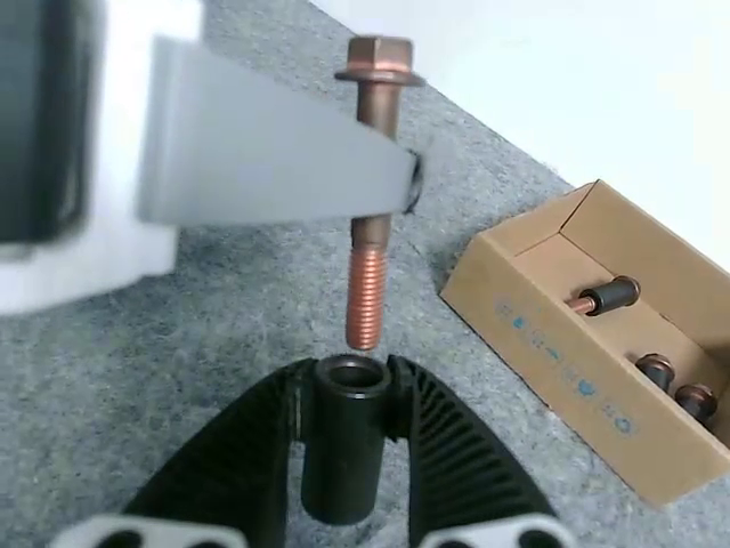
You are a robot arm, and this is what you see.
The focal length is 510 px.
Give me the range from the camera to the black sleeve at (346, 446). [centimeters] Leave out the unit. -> 12
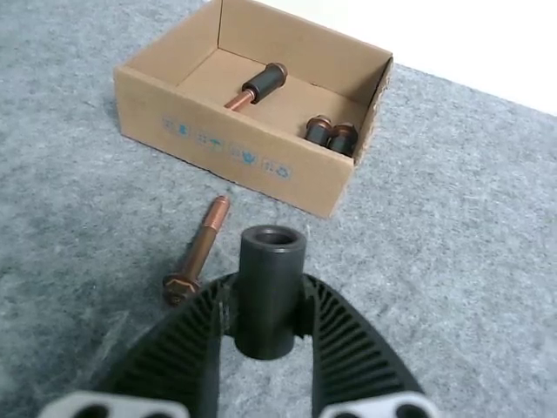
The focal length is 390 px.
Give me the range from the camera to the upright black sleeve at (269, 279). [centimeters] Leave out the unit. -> 11
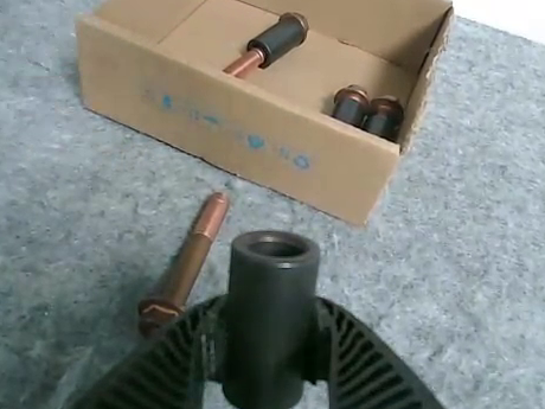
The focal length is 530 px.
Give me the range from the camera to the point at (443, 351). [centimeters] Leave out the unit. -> 22
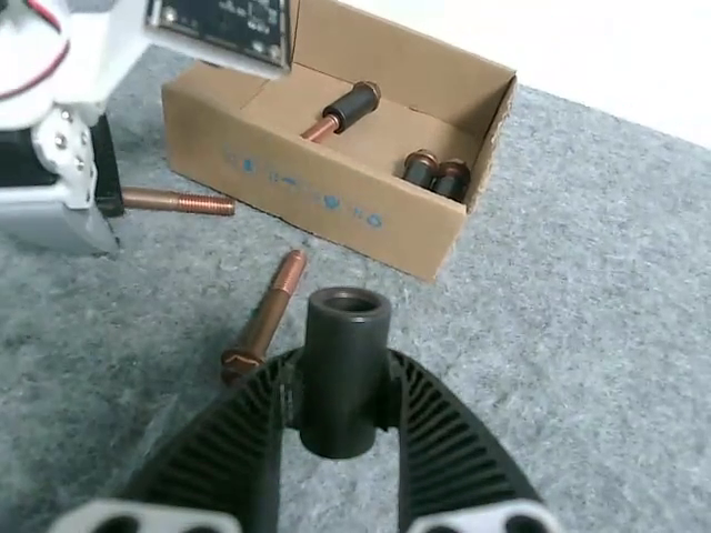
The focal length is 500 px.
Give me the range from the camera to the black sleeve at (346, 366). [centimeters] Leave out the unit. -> 11
